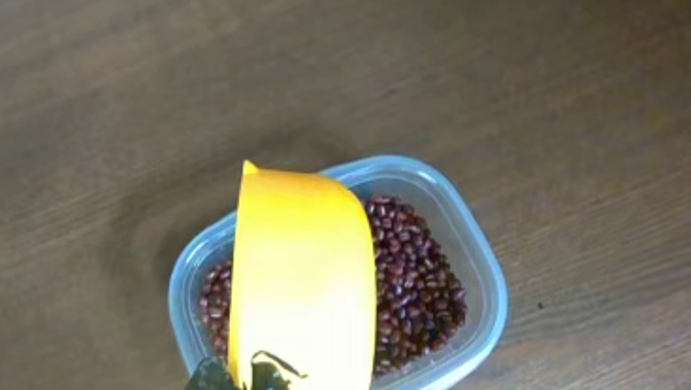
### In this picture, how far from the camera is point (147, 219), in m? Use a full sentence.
Point (147, 219) is at a depth of 0.385 m.

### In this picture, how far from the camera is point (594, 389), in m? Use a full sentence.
Point (594, 389) is at a depth of 0.382 m.

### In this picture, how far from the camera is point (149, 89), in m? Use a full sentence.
Point (149, 89) is at a depth of 0.410 m.

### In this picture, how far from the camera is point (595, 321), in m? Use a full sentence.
Point (595, 321) is at a depth of 0.392 m.

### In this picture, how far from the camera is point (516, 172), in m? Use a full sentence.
Point (516, 172) is at a depth of 0.414 m.

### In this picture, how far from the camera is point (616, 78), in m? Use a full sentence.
Point (616, 78) is at a depth of 0.438 m.

